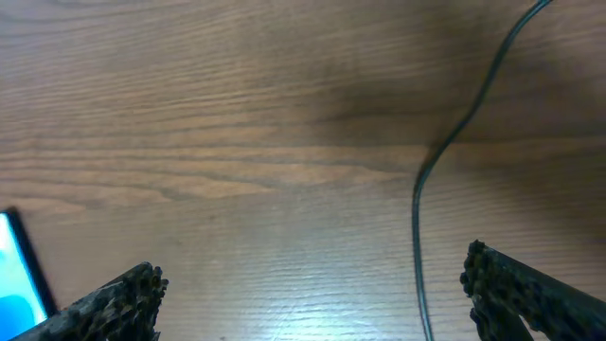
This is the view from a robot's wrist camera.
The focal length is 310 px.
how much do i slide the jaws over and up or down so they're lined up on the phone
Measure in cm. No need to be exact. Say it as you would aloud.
Left: twenty-four centimetres / down: fifteen centimetres.
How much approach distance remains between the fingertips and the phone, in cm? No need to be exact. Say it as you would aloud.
Twelve centimetres.
